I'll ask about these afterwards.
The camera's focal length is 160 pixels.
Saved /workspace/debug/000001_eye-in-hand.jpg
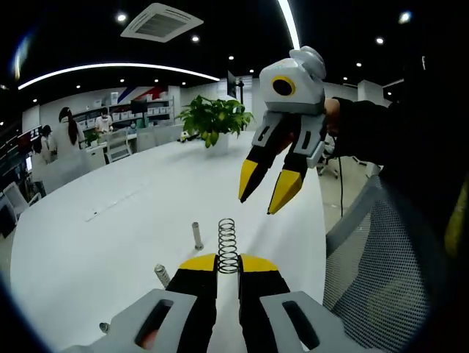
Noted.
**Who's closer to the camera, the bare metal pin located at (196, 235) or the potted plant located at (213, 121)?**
the bare metal pin

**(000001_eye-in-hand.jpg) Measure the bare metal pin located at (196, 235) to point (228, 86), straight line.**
~208.1 cm

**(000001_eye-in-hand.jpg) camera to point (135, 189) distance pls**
~48.7 cm

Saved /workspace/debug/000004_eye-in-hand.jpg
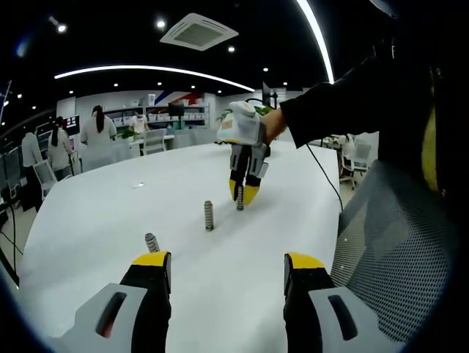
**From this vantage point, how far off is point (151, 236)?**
~17.3 cm

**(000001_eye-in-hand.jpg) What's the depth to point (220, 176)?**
~57.9 cm

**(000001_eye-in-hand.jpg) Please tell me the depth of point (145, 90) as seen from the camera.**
~477.0 cm

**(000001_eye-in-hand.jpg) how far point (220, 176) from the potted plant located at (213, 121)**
~31.8 cm

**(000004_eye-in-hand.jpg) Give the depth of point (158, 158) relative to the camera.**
~91.9 cm

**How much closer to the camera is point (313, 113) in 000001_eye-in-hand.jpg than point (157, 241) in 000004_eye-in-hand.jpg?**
8.3 cm

